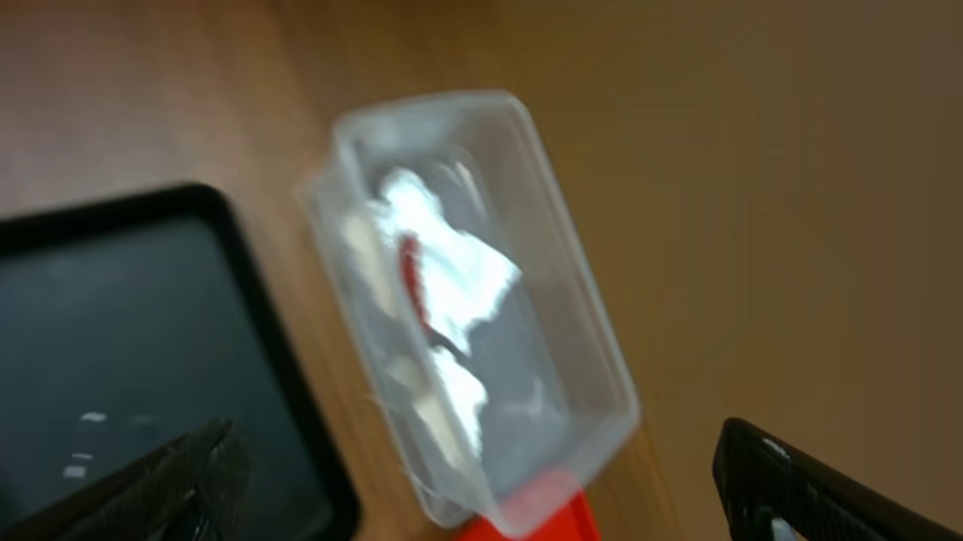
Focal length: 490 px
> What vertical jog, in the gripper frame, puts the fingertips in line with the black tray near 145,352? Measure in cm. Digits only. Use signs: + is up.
-11.6
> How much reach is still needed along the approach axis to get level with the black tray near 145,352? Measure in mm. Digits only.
191
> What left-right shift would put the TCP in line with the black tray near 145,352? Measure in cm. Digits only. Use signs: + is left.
+22.2
